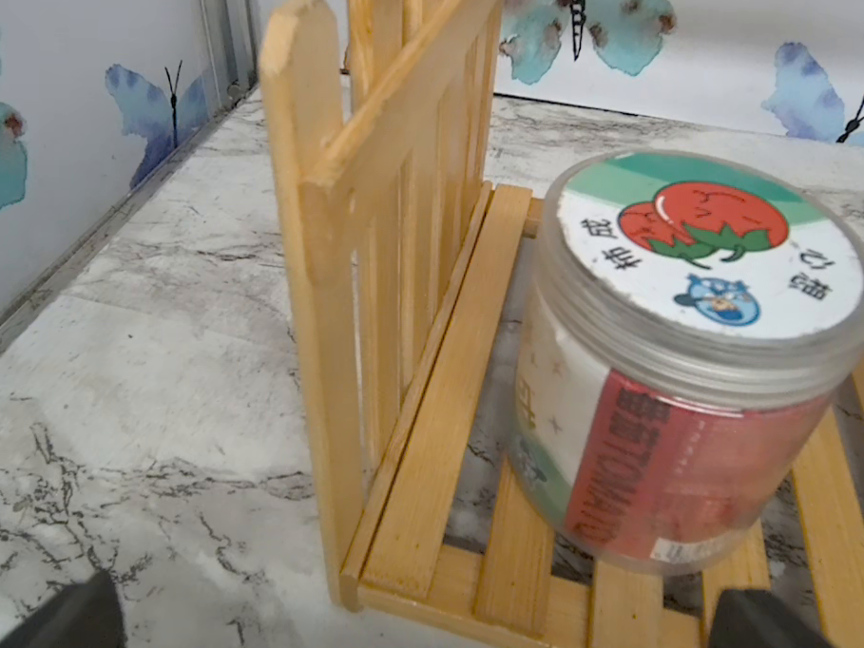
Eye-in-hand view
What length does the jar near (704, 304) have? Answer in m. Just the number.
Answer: 0.112
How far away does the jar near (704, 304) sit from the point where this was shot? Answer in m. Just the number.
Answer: 0.143
